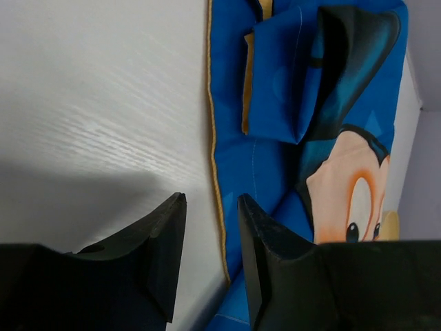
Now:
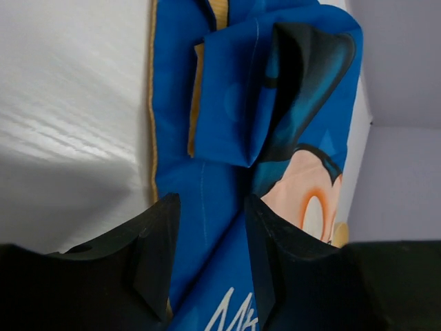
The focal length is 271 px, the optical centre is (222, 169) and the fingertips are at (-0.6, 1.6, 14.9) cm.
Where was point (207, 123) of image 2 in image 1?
[258, 103]
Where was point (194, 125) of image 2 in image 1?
[247, 106]
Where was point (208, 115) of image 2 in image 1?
[259, 96]
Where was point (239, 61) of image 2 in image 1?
[284, 46]
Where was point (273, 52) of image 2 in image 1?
[319, 34]
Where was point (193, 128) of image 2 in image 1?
[246, 109]
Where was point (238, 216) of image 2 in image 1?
[287, 194]
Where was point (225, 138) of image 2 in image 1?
[274, 118]
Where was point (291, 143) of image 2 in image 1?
[338, 120]
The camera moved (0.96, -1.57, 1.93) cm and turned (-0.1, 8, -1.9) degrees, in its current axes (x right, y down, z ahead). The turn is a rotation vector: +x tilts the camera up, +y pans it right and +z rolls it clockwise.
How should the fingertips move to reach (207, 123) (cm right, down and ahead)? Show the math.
Match in image 1: (258, 103)
Lens distortion: small
Corrected for the turn = (258, 103) rotated by (0.1, -8, 1.9) degrees = (222, 104)
Parallax in y = 104 - 123 = -19 px
Pixels from centre = 104 - 169 = -65 px
Depth = (focal length × move down - pixels from centre × move ahead) / parallax = (271 × (-1.57) - (-65) × 1.93) / (-19) = (-425.47 - (-125.45)) / (-19) = -300.02 / (-19) = 15.8 cm
Right of the camera = (x - centre x) × depth / focal length = (207 - 222) × 15.8 / 271 = -0.9 cm
Down from the camera = (y - centre y) × depth / focal length = (123 - 169) × 15.8 / 271 = -2.7 cm
From the fingertips = (right, down, depth) - fingertips = (-0.9, -2.7, 15.8) - (-0.6, 1.6, 14.9) = (-0.3, -4.3, 0.9) cm
Between the fingers? no
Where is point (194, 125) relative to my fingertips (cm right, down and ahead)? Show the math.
Match in image 1: (247, 106)
Lens distortion: small
Corrected for the turn = (247, 106) rotated by (0.1, -8, 1.9) degrees = (211, 106)
Parallax in y = 106 - 125 = -19 px
Pixels from centre = 106 - 169 = -63 px
Depth = (focal length × move down - pixels from centre × move ahead) / parallax = (271 × (-1.57) - (-63) × 1.93) / (-19) = (-425.47 - (-121.59)) / (-19) = -303.88 / (-19) = 16.0 cm
Right of the camera = (x - centre x) × depth / focal length = (194 - 222) × 16.0 / 271 = -1.7 cm
Down from the camera = (y - centre y) × depth / focal length = (125 - 169) × 16.0 / 271 = -2.6 cm
From the fingertips = (right, down, depth) - fingertips = (-1.7, -2.6, 16.0) - (-0.6, 1.6, 14.9) = (-1.1, -4.2, 1.1) cm
Between the fingers? no
